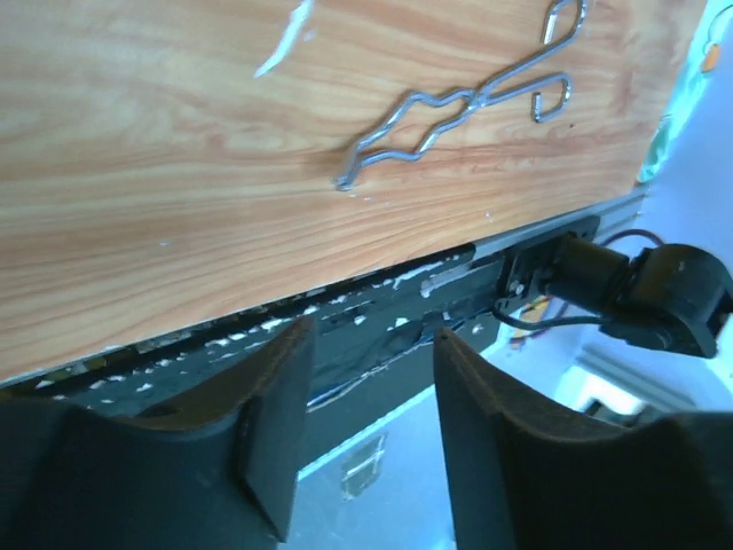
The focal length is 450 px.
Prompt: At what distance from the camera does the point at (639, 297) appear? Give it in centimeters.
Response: 36.0 centimeters.

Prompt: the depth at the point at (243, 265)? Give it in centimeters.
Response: 18.9 centimeters.

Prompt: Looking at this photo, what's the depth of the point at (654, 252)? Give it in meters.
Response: 0.381 meters.

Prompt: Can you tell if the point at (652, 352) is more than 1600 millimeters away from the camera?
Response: No.

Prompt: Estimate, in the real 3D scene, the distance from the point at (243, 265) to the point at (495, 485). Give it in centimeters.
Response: 14.4 centimeters.

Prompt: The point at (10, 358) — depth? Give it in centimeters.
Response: 14.0 centimeters.

